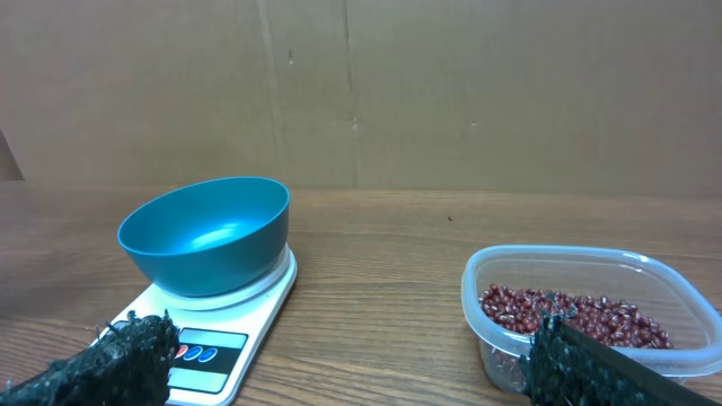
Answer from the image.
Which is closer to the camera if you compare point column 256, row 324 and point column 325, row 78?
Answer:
point column 256, row 324
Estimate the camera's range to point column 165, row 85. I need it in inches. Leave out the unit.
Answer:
26.1
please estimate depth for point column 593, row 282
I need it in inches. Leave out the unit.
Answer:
12.2
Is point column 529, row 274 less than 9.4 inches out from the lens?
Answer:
No
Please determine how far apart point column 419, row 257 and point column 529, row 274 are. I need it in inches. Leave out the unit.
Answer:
5.8
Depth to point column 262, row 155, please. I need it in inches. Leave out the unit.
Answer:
26.6
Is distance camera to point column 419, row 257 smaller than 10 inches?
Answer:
No
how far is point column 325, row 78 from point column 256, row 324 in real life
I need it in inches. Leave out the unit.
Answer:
16.1
